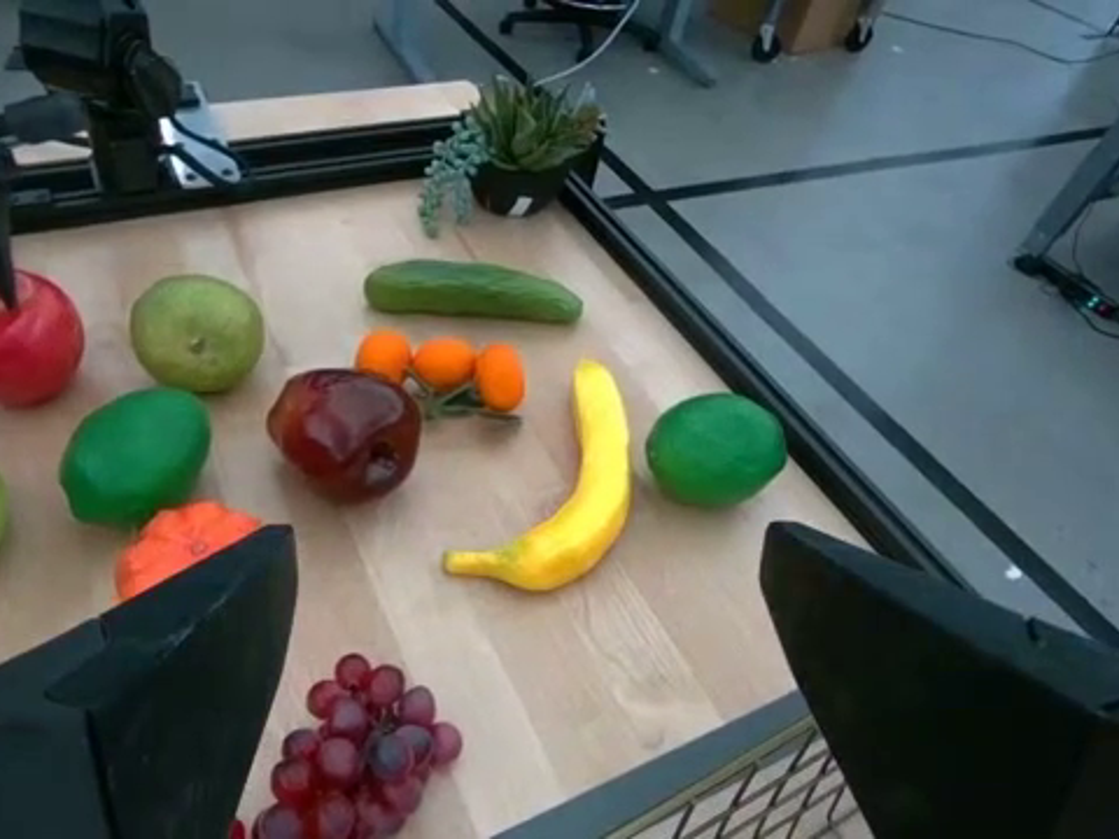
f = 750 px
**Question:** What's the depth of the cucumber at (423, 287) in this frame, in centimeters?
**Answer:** The camera is 55.1 cm from the cucumber at (423, 287).

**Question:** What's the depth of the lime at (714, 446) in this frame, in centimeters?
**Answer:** The camera is 43.5 cm from the lime at (714, 446).

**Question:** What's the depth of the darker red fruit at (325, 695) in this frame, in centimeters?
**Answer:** The camera is 34.0 cm from the darker red fruit at (325, 695).

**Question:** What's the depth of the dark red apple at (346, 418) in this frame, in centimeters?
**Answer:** The camera is 40.7 cm from the dark red apple at (346, 418).

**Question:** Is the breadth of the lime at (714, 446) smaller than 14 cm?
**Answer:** yes

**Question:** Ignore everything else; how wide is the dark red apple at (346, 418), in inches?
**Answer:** Approximately 3.3 in.

